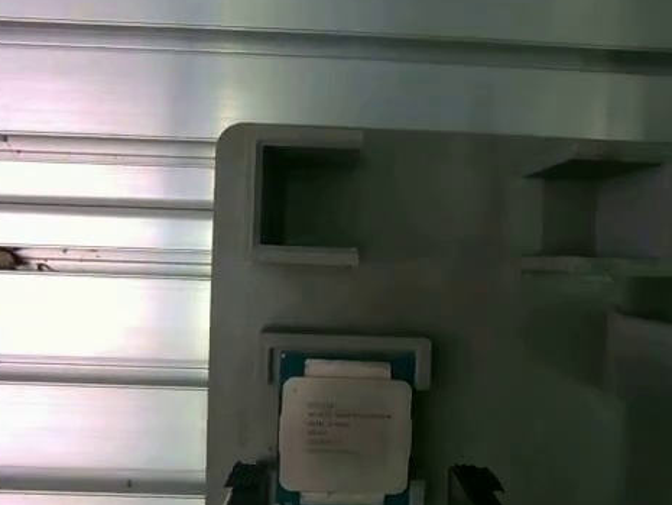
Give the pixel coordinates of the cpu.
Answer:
(343, 436)

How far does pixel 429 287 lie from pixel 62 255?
0.132m

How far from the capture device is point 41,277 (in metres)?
0.201

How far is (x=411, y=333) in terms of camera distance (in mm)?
201

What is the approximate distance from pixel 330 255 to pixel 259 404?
6.8 centimetres

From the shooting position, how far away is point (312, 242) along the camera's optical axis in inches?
7.82

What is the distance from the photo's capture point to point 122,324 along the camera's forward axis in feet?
0.665

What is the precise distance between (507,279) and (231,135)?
109mm

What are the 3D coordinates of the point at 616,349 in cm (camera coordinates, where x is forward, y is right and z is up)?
(20.2, 9.9, -3.4)

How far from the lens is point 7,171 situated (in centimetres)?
20.1

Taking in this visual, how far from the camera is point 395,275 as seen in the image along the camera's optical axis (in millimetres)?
200

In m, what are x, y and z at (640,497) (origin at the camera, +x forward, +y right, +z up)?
(0.206, 0.111, -0.089)

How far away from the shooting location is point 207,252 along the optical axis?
20.4 centimetres

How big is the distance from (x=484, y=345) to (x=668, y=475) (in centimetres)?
8.4

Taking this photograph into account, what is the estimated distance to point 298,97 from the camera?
204mm
